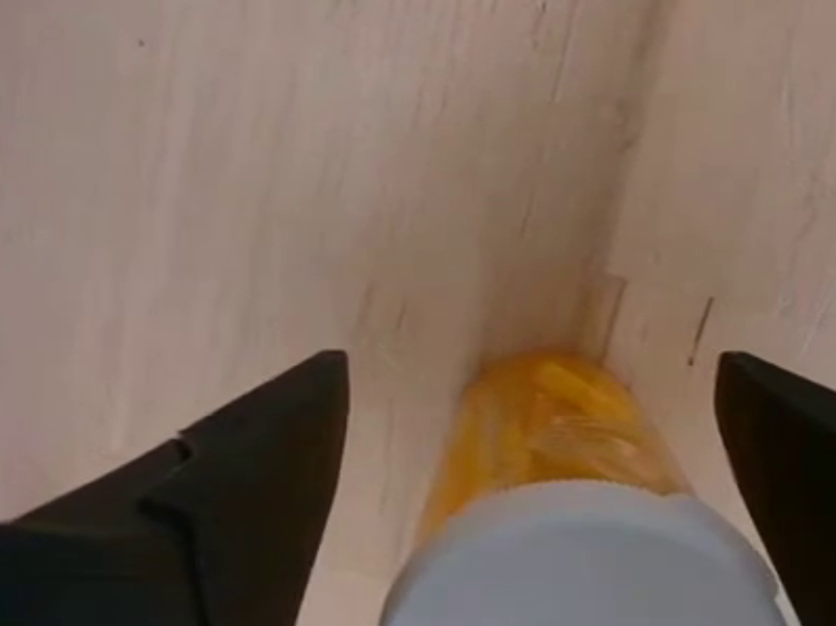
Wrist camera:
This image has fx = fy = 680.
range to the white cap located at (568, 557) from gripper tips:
2 inches
